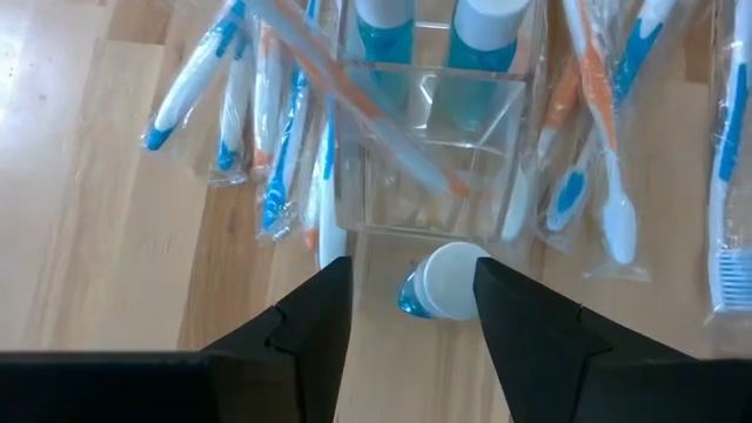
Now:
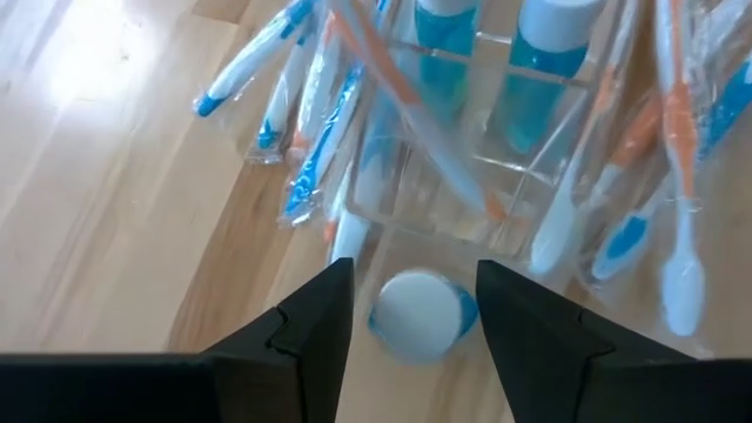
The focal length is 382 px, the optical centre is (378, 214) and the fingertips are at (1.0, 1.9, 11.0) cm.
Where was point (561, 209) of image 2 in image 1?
[516, 181]
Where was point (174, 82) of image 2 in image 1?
[107, 117]
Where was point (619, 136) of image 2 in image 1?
[548, 102]
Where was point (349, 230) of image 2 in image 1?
[331, 233]
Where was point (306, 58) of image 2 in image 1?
[247, 72]
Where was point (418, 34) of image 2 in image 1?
[365, 49]
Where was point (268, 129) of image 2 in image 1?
[225, 151]
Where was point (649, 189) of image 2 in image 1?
[580, 145]
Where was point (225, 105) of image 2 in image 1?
[174, 134]
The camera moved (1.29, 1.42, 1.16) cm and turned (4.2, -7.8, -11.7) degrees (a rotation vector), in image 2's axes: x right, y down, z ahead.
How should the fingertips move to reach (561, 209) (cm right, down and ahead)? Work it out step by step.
Same point in image 1: (516, 181)
Lens distortion: small
Without the rotation = (516, 181) rotated by (-4.2, 7.8, 11.7) degrees = (579, 244)
Disparity in y = 244 - 209 = 35 px
Pixels from centre = 244 - 214 = 30 px
Depth = (focal length * move down - pixels from centre * move ahead) / disparity = (382 * 1.42 - 30 * 1.16) / 35 = (542.44 - 34.8) / 35 = 507.64 / 35 = 14.5 cm
Right of the camera = (x - centre x) * depth / focal length = (561 - 378) * 14.5 / 382 = 6.9 cm
Down from the camera = (y - centre y) * depth / focal length = (209 - 214) * 14.5 / 382 = -0.2 cm
Offset = (right, down, depth) - fingertips = (6.9, -0.2, 14.5) - (1.0, 1.9, 11.0) = (5.9, -2.1, 3.5) cm
Would closing now pinch that exact spot? no
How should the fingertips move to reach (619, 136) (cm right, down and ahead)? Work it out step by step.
Same point in image 1: (548, 102)
Lens distortion: small
Without the rotation = (548, 102) rotated by (-4.2, 7.8, 11.7) degrees = (629, 168)
Disparity in y = 168 - 136 = 32 px
Pixels from centre = 168 - 214 = -46 px
Depth = (focal length * move down - pixels from centre * move ahead) / disparity = (382 * 1.42 - (-46) * 1.16) / 32 = (542.44 - (-53.36)) / 32 = 595.8 / 32 = 18.6 cm
Right of the camera: about 11.9 cm
Down from the camera: about -3.8 cm
Offset = (right, down, depth) - fingertips = (11.9, -3.8, 18.6) - (1.0, 1.9, 11.0) = (10.9, -5.7, 7.6) cm
Would closing now pinch that exact spot? no
